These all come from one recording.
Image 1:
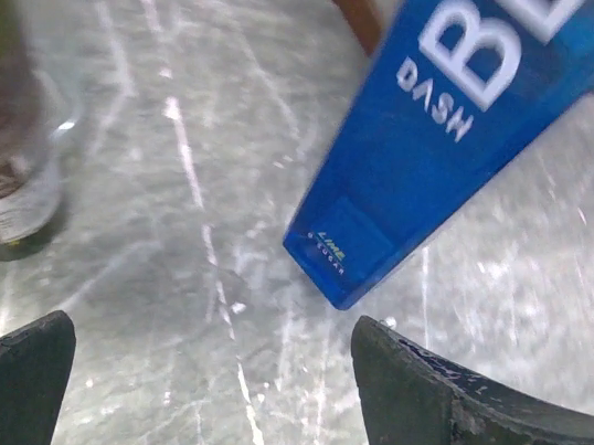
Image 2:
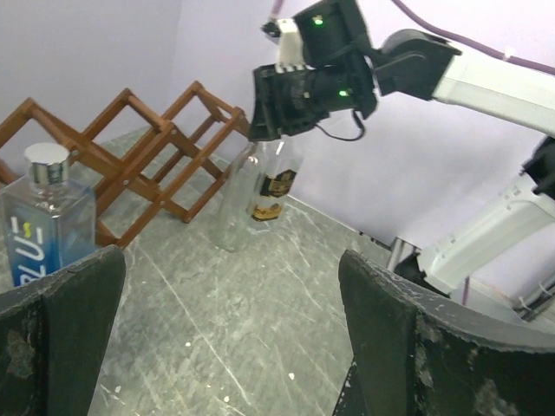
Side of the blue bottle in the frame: left.
